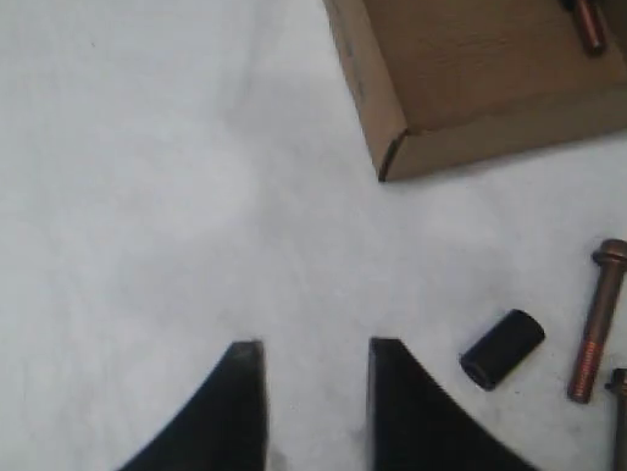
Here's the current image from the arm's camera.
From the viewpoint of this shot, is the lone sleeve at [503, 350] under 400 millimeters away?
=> yes
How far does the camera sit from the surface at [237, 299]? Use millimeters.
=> Roughly 268 millimeters.
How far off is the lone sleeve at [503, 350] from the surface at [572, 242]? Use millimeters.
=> Straight line: 72 millimeters.
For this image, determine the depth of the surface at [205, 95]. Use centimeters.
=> Estimated at 29.9 centimeters.
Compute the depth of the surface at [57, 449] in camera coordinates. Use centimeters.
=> It's 24.4 centimeters away.
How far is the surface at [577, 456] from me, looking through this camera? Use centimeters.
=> It's 25.9 centimeters away.
